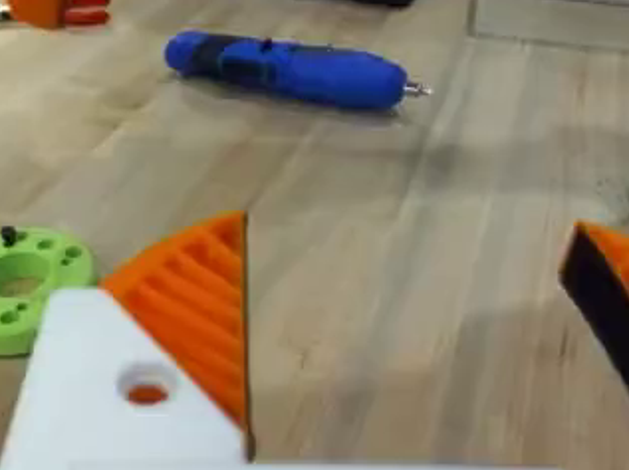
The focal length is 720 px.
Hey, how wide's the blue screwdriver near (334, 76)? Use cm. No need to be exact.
4 cm
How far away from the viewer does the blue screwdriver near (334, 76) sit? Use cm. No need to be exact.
57 cm
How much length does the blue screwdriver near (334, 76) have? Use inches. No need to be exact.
9 in
